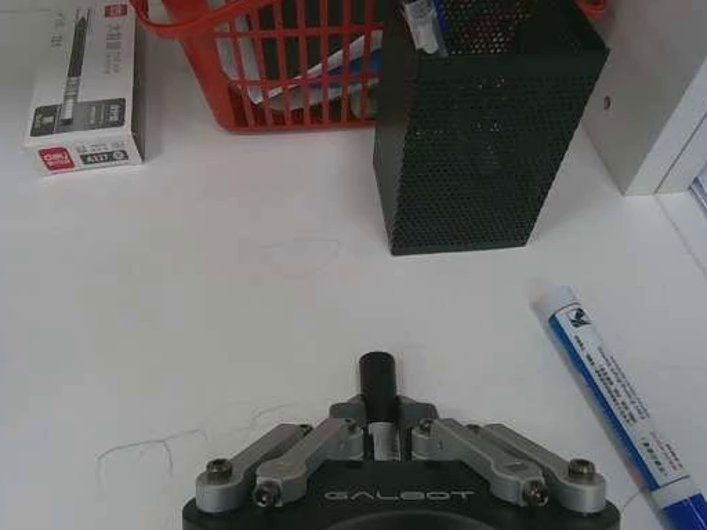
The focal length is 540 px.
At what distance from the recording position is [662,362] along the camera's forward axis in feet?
0.775

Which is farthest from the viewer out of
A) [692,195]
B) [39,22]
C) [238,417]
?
[39,22]

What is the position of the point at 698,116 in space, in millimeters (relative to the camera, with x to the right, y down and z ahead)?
(165, -71, 258)

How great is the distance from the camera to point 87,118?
295mm

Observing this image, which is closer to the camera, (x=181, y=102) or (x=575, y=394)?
(x=575, y=394)

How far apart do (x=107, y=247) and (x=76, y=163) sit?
0.062 meters

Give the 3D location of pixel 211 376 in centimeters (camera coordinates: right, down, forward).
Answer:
(-6.0, 4.8, 22.8)

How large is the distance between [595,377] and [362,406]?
3.84 inches

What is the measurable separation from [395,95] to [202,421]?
0.511 ft

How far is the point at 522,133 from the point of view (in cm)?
21.5

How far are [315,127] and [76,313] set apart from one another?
0.539ft

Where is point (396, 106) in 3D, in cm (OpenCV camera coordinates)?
(1.8, -6.5, 22.4)

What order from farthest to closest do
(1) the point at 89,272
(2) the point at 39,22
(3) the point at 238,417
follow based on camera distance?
(2) the point at 39,22, (1) the point at 89,272, (3) the point at 238,417

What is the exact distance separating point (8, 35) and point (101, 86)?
0.444 feet

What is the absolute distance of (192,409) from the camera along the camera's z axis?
8.62 inches

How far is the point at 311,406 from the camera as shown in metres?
0.221

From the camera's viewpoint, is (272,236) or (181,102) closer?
(272,236)

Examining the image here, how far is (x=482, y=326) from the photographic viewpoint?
9.69 inches

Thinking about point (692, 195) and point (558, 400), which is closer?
point (558, 400)

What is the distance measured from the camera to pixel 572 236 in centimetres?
28.0

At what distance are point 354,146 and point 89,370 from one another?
18.5cm

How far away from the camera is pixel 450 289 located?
0.848 ft

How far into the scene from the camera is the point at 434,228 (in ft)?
0.838
